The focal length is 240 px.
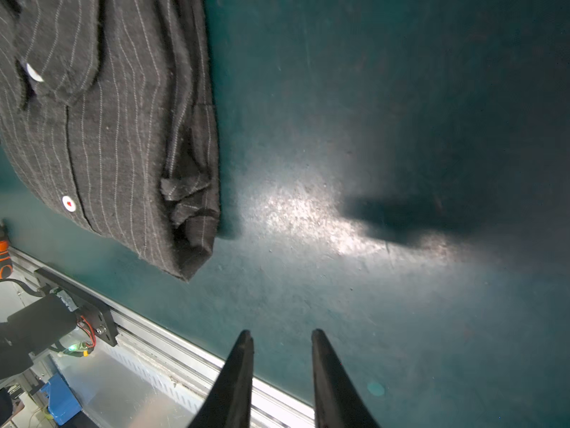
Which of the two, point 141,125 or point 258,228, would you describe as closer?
point 141,125

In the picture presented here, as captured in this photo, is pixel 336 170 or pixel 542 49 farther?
pixel 336 170

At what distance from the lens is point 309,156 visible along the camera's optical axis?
12.5cm

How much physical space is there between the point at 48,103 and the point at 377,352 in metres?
0.263

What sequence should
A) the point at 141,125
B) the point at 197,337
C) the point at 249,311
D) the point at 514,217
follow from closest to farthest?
the point at 514,217 → the point at 141,125 → the point at 249,311 → the point at 197,337

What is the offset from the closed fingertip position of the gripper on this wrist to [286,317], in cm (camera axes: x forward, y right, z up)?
(8.3, 0.6, -2.2)

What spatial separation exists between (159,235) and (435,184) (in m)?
0.145

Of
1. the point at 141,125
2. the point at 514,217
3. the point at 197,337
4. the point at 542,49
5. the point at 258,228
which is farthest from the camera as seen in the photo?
the point at 197,337

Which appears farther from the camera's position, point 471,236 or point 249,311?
point 249,311

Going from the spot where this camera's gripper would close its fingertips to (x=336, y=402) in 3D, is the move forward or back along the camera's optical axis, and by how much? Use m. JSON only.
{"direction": "back", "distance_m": 0.030}

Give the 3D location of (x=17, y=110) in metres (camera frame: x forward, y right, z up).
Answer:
(0.168, -0.199, 0.072)

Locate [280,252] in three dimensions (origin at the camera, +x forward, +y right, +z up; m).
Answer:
(0.158, -0.003, -0.023)

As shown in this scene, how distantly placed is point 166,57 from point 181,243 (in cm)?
9.9

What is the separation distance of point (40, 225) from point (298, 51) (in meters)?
0.432

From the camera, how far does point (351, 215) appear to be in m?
0.128

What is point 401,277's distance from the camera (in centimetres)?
12.9

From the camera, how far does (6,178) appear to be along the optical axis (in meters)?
0.326

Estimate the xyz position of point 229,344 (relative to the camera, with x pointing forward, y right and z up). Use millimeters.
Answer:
(226, -52, -114)

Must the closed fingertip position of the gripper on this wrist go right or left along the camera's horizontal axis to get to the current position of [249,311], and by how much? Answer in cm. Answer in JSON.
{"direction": "left", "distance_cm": 2.4}

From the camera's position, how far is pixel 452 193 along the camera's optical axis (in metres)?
0.105

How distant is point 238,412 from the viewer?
0.225 ft

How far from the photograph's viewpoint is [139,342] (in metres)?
0.324

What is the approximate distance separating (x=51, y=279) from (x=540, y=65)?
557 mm

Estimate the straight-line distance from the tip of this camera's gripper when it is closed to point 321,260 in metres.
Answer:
0.062

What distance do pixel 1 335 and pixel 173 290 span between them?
245 mm

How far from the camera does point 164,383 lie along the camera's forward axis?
33.4 cm

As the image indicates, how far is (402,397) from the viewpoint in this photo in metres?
0.159
